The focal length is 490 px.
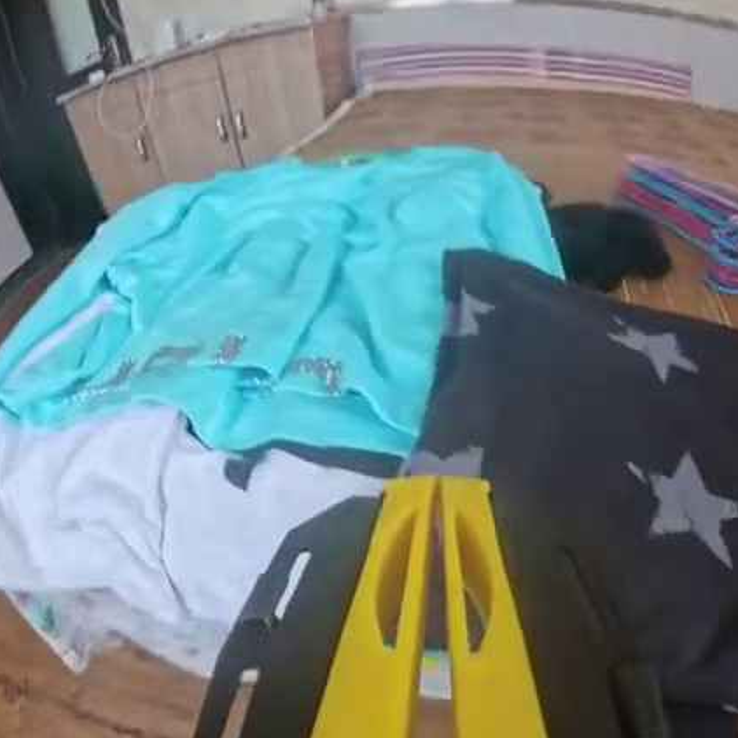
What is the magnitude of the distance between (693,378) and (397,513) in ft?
1.146

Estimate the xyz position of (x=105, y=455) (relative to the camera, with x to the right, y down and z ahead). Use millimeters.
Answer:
(-197, 55, 342)

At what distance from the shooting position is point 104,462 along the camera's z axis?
34.1cm

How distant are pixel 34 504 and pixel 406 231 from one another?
0.429 m

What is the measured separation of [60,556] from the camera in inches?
14.21

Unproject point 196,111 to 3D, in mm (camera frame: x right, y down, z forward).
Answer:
(-652, -970, 1710)

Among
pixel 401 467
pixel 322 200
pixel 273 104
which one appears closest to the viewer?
pixel 401 467

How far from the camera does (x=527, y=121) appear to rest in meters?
1.261

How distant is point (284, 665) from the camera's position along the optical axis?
0.069 meters

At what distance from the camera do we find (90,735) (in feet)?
2.315

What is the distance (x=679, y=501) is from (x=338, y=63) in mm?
1914

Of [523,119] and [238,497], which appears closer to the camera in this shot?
[238,497]

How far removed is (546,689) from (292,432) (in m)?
0.271

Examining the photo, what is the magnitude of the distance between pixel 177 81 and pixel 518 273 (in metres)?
1.782

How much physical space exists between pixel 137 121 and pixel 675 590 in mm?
2192

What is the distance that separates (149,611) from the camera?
0.329 m

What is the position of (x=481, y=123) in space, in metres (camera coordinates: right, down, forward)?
(0.280, -0.678, 1.263)

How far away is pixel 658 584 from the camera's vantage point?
22.5 centimetres

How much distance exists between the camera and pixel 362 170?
0.622 m

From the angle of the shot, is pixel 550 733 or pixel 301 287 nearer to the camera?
pixel 550 733

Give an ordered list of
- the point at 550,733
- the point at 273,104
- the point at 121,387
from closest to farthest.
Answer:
the point at 550,733, the point at 121,387, the point at 273,104

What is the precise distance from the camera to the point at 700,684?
0.177m
